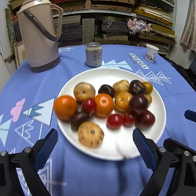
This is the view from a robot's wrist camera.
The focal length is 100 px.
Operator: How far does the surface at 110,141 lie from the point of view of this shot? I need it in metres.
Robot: Around 0.177 m
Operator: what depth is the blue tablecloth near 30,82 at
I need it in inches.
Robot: Around 12.6 in
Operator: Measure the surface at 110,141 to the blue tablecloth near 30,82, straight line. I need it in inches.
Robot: Around 13.9 in
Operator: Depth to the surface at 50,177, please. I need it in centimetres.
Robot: Around 12.2 cm
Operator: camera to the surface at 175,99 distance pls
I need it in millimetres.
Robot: Around 266 mm
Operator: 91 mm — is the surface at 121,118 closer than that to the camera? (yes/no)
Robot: No
